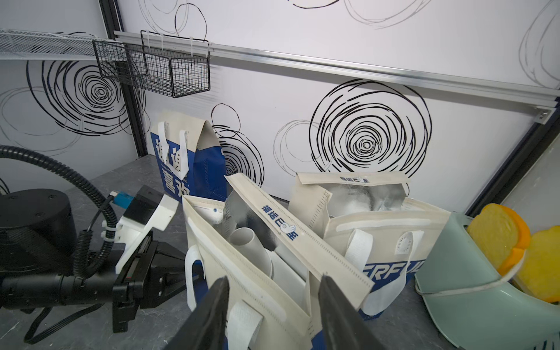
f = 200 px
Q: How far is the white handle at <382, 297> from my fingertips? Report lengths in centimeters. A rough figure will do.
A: 30
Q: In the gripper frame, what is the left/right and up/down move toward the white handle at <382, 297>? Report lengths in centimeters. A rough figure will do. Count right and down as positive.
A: [17, 21]
